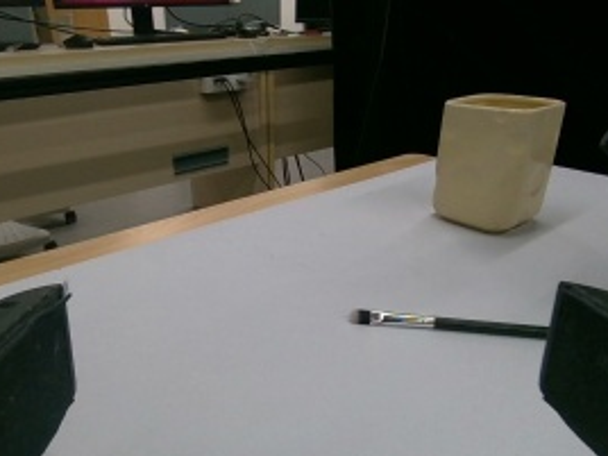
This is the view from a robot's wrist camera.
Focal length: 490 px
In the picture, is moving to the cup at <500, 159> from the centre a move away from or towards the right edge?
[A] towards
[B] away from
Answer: [A] towards
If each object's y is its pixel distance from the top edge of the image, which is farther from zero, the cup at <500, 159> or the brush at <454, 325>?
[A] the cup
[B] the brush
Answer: [B] the brush
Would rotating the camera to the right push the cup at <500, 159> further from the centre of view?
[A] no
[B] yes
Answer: [A] no
